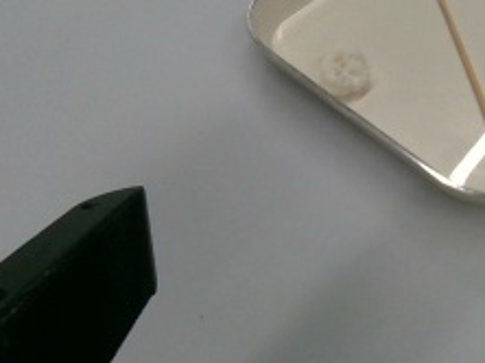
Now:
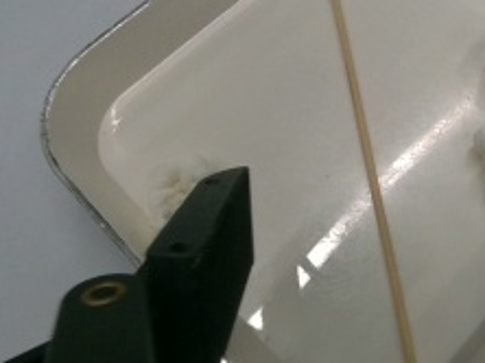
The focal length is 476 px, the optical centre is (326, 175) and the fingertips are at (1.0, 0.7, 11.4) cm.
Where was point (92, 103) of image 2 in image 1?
[271, 21]
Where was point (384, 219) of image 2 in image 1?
[477, 84]
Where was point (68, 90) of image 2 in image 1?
[260, 7]
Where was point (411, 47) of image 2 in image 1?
out of view
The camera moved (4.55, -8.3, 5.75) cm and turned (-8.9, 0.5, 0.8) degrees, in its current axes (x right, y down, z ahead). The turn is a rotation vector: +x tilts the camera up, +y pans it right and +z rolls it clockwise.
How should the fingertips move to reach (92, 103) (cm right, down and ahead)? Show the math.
Match in image 1: (271, 21)
Lens distortion: small
Without the rotation = (271, 21) rotated by (8.9, -0.5, -0.8) degrees = (260, -65)
Parallax in x = 260 − 92 = 168 px
Pixels from centre = 260 − 326 = -66 px
Depth = (focal length × move right − pixels from centre × move ahead) / parallax = (476 × 4.55 − (-66) × 5.75) / 168 = (2165.8 − (-379.5)) / 168 = 2545.3 / 168 = 15.2 cm
Right of the camera = (x − centre x) × depth / focal length = (92 − 326) × 15.2 / 476 = -7.5 cm
Down from the camera = (y − centre y) × depth / focal length = (103 − 175) × 15.2 / 476 = -2.3 cm
From the fingertips = (right, down, depth) − fingertips = (-7.5, -2.3, 15.2) − (1.0, 0.7, 11.4) = (-8.5, -3.0, 3.8) cm
Would closing now pinch that exact spot? no
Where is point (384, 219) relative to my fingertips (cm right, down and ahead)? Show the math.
Match in image 1: (477, 84)
Lens distortion: small
Without the rotation = (477, 84) rotated by (8.9, -0.5, -0.8) degrees = (477, 3)
Parallax in y = 3 − 219 = -216 px
Pixels from centre = 3 − 175 = -172 px
Depth = (focal length × move down − pixels from centre × move ahead) / parallax = (476 × (-8.3) − (-172) × 5.75) / (-216) = (-3950.8 − (-989)) / (-216) = -2961.8 / (-216) = 13.7 cm
Right of the camera = (x − centre x) × depth / focal length = (384 − 326) × 13.7 / 476 = 1.7 cm
Down from the camera = (y − centre y) × depth / focal length = (219 − 175) × 13.7 / 476 = 1.3 cm
From the fingertips = (right, down, depth) − fingertips = (1.7, 1.3, 13.7) − (1.0, 0.7, 11.4) = (0.7, 0.6, 2.3) cm
Would closing now pinch that exact spot? no
